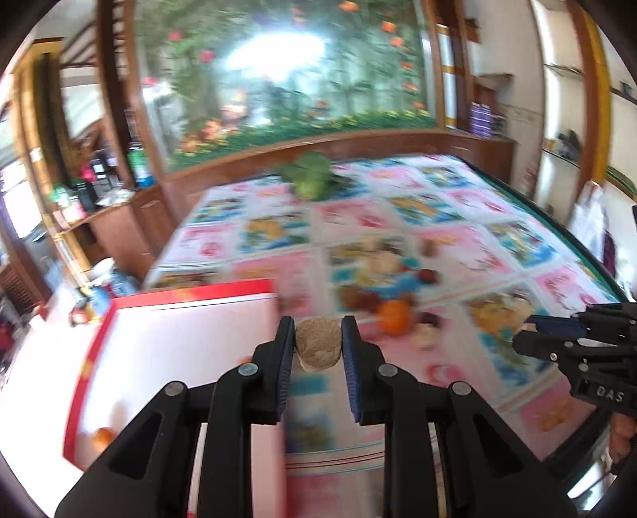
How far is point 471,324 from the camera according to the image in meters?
0.220

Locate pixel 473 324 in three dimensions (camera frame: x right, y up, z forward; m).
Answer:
(0.170, -0.067, 0.220)

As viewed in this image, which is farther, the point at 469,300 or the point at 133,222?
the point at 133,222

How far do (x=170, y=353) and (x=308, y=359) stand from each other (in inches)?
8.38

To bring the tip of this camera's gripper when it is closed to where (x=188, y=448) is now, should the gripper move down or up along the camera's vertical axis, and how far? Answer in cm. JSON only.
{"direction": "down", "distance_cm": 2.0}

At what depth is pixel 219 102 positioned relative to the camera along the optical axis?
3.449ft

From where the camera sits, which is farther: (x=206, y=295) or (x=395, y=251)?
(x=395, y=251)

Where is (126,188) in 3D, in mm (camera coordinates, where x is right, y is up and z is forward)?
(-1138, 448, 1099)

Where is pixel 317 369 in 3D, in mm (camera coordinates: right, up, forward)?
(1, -50, 108)

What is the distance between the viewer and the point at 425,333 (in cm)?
22.4

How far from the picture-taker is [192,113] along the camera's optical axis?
1.062 meters

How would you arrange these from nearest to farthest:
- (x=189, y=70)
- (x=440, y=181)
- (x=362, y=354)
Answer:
(x=362, y=354) → (x=440, y=181) → (x=189, y=70)

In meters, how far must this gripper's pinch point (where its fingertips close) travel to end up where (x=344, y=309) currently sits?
0.144

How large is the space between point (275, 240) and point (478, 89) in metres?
1.691

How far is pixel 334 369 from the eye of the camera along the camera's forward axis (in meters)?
0.213

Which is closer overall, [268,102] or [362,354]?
[362,354]

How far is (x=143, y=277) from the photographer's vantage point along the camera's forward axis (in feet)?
4.541

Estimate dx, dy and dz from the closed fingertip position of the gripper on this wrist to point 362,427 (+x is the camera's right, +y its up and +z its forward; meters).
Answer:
(0.038, -0.099, 0.033)

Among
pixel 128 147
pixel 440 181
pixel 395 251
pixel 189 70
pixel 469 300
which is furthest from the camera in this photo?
pixel 128 147

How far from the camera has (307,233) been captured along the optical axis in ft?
1.326

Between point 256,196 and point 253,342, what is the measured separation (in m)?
0.420

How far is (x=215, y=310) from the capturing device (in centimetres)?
28.4

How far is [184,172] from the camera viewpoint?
1.186 meters

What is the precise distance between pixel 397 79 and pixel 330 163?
3.845ft

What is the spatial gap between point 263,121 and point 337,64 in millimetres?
538

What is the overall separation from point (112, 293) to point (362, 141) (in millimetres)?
1843

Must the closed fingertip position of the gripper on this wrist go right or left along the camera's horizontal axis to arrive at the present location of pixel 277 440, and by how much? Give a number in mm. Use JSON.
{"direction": "left", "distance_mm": 27}
